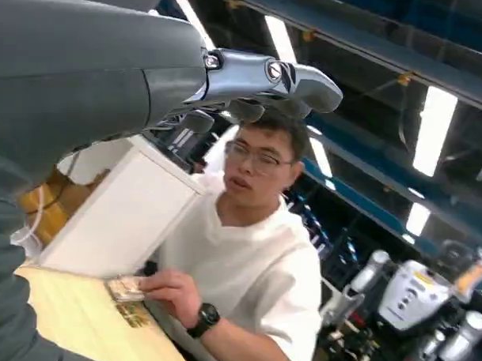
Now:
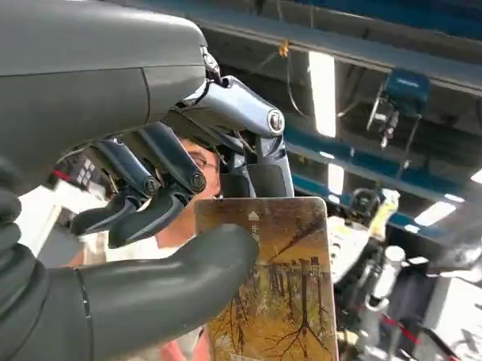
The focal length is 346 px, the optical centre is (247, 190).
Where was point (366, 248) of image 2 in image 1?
[446, 305]
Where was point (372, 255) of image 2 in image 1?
[449, 314]
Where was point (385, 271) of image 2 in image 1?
[461, 336]
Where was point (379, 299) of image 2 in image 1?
out of view
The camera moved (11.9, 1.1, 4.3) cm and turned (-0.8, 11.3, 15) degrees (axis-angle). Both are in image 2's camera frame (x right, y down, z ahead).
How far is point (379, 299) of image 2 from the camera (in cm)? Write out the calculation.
In image 1: out of view, so can't triangulate
Estimated depth ≈ 182.4 cm
